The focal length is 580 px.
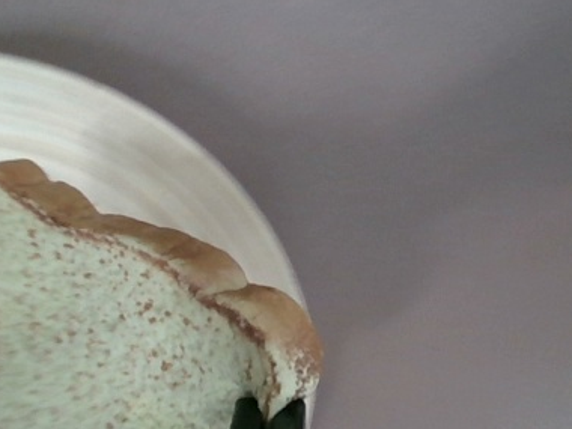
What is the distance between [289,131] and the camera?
0.291 m

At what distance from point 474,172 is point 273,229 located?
0.112m

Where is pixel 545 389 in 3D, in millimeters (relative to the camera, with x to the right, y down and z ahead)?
(159, 107, 348)

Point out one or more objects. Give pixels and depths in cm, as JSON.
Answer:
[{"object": "bread", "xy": [115, 343], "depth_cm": 17.8}]

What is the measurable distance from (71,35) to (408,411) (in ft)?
0.889

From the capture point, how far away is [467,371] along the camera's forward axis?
0.339 meters

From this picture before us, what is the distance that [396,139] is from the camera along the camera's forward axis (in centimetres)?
29.9

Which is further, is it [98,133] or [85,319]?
[98,133]

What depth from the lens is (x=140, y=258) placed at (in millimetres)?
170

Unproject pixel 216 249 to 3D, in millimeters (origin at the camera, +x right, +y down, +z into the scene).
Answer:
(-21, 11, 179)

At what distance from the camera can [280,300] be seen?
16.5cm

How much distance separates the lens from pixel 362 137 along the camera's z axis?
0.296 metres

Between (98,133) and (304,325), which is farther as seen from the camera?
(98,133)

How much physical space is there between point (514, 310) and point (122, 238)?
24.6 centimetres

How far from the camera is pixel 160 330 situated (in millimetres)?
170

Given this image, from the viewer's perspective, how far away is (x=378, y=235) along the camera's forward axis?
0.311 m

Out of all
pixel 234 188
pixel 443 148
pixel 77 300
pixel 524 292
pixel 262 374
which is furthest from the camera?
pixel 524 292

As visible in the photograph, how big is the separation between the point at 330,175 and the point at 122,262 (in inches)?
5.88
